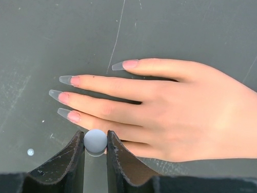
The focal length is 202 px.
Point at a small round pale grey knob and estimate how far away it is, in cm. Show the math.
Pixel: (95, 140)
Edge pixels: (95, 129), (95, 156)
Apparent span = 156 - 129 = 27 px
Actual span: about 1.7 cm
Distance from the camera = focal length * actual span / apparent span = 202 * 1.7 / 27 = 12.7 cm
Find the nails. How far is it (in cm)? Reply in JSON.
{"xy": [57, 95], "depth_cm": 19.5}
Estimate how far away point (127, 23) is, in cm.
19.7
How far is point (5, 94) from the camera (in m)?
0.20
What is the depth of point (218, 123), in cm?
15.1
